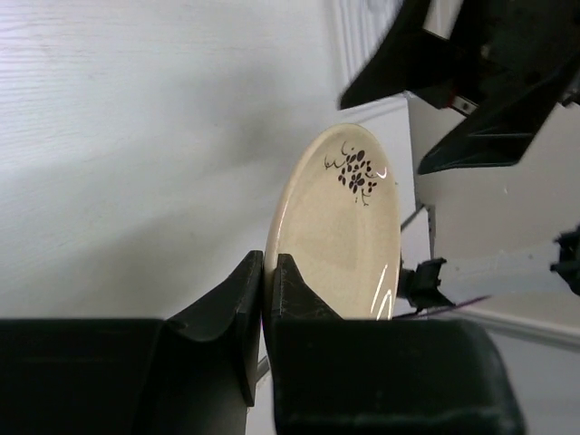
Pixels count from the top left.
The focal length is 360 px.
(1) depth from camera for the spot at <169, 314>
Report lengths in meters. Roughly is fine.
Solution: From the viewpoint of this photo, the spot at <169, 314> is 0.36 meters away.
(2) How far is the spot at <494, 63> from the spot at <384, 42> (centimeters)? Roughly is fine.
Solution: The estimated distance from the spot at <384, 42> to the spot at <494, 63> is 8 centimeters.
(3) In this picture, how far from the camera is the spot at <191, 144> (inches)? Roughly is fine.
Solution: From the viewpoint of this photo, the spot at <191, 144> is 14 inches away.
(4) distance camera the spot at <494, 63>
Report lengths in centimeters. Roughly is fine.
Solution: The camera sees the spot at <494, 63> at a depth of 25 centimeters.
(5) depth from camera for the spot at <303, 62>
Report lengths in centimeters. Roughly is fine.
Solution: The camera sees the spot at <303, 62> at a depth of 50 centimeters.
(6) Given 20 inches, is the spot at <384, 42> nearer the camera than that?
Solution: yes
